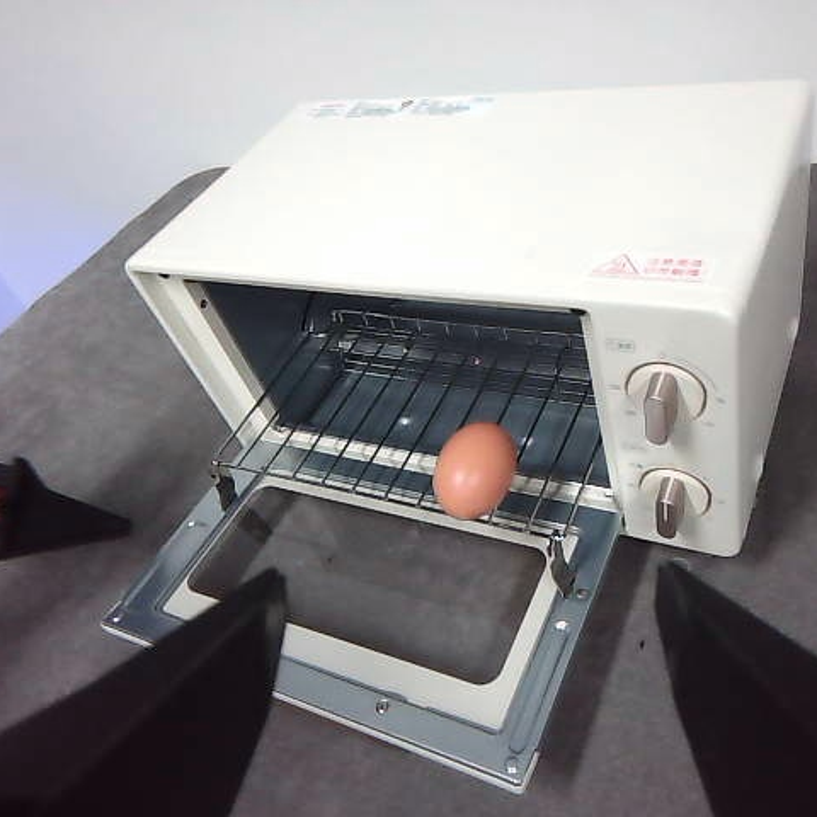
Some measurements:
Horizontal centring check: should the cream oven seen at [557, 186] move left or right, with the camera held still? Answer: left
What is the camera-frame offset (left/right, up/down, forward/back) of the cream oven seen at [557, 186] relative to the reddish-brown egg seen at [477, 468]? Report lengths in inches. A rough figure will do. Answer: 2 right, 6 up, 1 back
